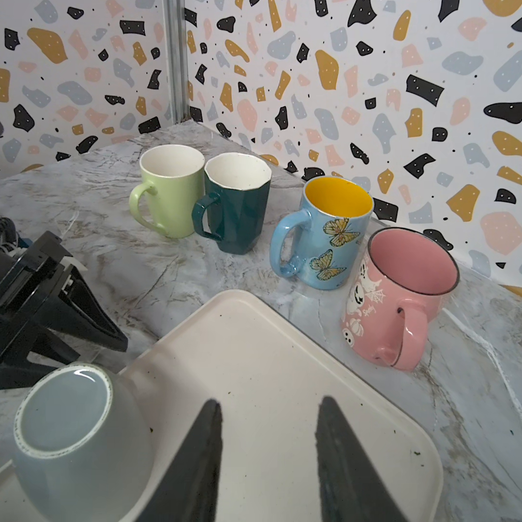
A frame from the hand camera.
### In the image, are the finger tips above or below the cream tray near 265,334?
below

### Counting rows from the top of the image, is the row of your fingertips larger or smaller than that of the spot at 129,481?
smaller

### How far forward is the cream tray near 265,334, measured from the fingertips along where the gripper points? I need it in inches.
8.5 in

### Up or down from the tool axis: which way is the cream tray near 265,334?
down

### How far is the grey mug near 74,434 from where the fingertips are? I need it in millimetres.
160 mm

